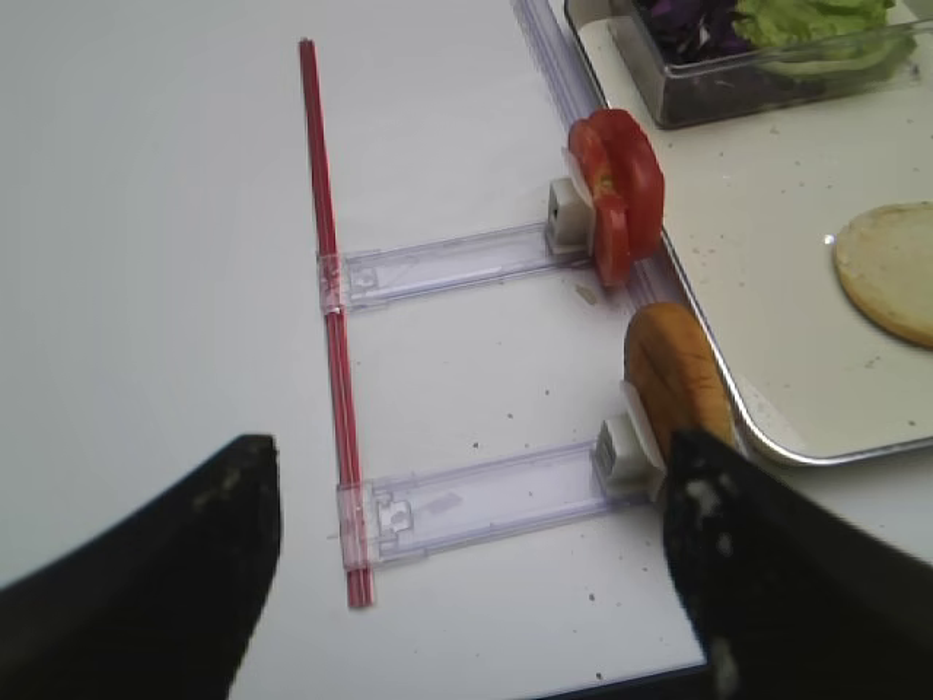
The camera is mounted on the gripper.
TCP approach distance the tray @ x=831, y=393:
20.8 cm
the tray @ x=831, y=393 offset left or right of the fingertips:
Right: 17.8 cm
